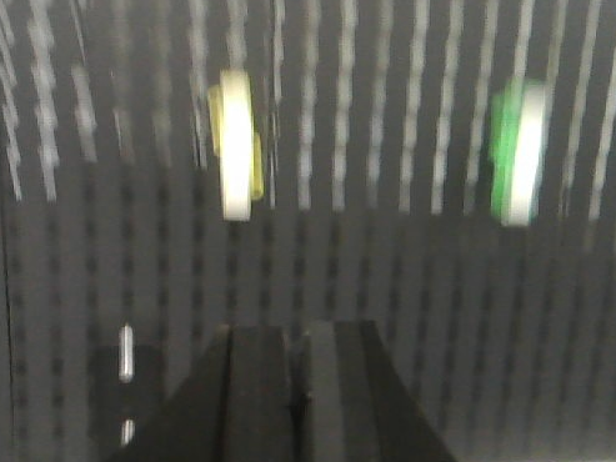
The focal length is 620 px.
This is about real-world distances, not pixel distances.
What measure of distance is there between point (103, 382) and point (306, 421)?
23.4 centimetres

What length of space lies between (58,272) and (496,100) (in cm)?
22.0

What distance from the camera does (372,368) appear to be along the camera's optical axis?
97 millimetres

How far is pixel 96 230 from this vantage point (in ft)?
0.92

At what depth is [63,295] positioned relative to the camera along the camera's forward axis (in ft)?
0.93

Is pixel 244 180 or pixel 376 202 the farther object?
pixel 376 202

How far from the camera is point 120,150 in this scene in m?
0.27

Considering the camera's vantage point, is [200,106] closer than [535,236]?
Yes

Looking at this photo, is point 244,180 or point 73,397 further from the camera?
point 73,397

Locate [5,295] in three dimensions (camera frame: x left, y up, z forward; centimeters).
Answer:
(13.7, -2.9, 28.0)

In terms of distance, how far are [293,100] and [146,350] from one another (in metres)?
0.14

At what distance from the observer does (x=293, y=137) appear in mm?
285

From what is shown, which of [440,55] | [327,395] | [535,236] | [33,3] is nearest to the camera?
[327,395]

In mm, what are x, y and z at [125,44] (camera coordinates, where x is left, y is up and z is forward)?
(79, 81, 265)

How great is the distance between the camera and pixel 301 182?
0.952ft

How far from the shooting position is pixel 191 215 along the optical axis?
28.4cm

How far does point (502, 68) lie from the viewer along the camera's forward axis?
29.2cm

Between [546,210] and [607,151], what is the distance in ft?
0.14

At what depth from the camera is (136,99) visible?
27.0 cm

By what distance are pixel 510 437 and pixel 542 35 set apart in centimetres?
20.7

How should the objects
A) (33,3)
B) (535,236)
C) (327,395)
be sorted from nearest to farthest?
(327,395)
(33,3)
(535,236)

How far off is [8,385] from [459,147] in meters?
0.24

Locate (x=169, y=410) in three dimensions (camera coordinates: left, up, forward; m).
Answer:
(0.019, -0.025, 0.085)
